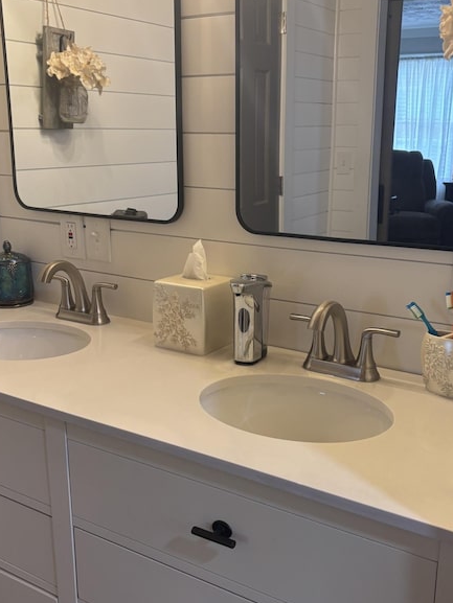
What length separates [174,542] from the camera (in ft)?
3.84

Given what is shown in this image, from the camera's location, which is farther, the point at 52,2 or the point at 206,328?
the point at 52,2

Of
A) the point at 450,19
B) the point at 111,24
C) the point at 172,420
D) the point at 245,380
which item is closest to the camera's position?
the point at 450,19

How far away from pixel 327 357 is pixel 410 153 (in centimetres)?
44

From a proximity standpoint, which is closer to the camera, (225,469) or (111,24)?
(225,469)

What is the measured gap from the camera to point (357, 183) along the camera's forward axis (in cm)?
141

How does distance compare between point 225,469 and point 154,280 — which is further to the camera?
point 154,280

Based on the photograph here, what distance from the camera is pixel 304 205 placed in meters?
1.49

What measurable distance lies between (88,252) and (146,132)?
0.38 meters

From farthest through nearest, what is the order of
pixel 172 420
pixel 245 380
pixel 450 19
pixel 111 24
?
pixel 111 24, pixel 245 380, pixel 172 420, pixel 450 19

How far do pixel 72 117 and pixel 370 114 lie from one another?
2.74 ft

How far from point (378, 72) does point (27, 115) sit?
1.01 metres

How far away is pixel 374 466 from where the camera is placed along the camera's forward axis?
3.41 feet

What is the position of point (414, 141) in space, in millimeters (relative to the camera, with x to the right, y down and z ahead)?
(357, -303, 1313)

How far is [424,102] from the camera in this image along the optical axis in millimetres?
1281

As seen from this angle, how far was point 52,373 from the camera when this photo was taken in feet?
4.73

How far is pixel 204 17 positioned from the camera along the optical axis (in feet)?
5.08

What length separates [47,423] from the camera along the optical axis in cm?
130

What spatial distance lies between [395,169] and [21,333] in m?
1.06

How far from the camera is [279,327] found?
1586 millimetres

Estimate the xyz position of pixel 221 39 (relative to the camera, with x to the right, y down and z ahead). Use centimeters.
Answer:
(-1, -57, 153)

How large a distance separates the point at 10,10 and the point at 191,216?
30.3 inches

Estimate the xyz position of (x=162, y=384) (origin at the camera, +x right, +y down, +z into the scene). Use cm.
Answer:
(-13, 16, 138)
